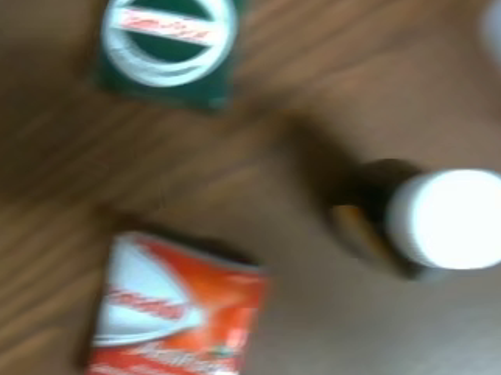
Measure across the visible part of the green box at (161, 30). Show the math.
Actual span ~ 6.4 cm
Edge pixels: (102, 21), (234, 43)
Span in the image = sqrt((234 - 102)**2 + (43 - 21)**2) = 134 px
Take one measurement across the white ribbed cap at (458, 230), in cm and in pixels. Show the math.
Actual span ~ 2.9 cm
Edge pixels: (458, 170), (458, 268)
Span in the image = 268 - 170 = 98 px
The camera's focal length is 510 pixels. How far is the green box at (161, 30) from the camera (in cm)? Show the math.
Distance from the camera = focal length * actual span / span in the image = 510 * 6.4 / 134 = 24.4 cm
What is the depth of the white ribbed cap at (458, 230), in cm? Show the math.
Distance from the camera = focal length * actual span / span in the image = 510 * 2.9 / 98 = 15.1 cm
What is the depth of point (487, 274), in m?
0.26
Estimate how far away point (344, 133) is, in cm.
25.9
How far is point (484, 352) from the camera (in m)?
0.26
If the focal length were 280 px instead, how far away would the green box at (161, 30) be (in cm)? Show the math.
Distance from the camera = focal length * actual span / span in the image = 280 * 6.4 / 134 = 13.4 cm
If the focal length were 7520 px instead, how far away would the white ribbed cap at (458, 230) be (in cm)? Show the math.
Distance from the camera = focal length * actual span / span in the image = 7520 * 2.9 / 98 = 222.5 cm
